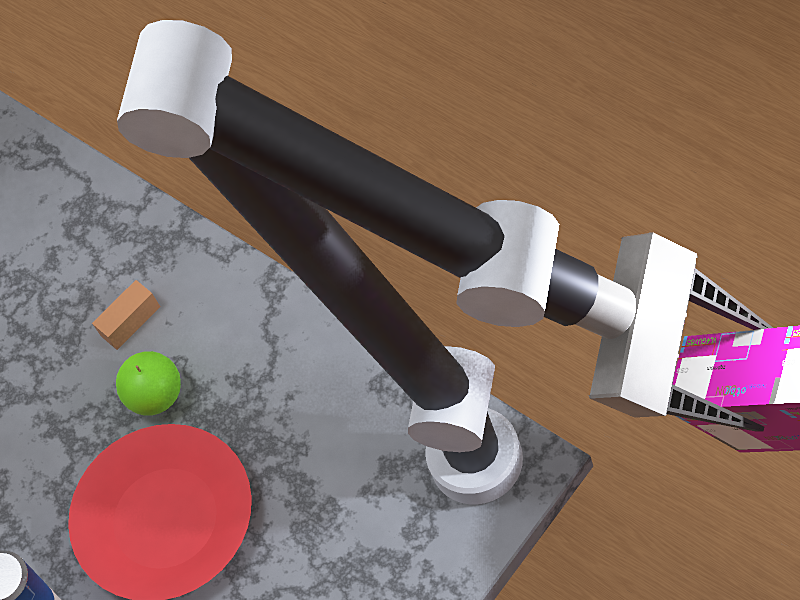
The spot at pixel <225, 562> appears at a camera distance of 7 ft.
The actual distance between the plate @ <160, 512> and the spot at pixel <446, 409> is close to 1 ft.
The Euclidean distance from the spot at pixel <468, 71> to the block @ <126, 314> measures 4 ft.
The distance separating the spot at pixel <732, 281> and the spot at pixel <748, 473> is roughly 1 ft.
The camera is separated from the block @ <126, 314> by 7 ft.
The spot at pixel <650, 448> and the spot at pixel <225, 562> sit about 4 ft from each other.
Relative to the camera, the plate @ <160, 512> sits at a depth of 7 ft.
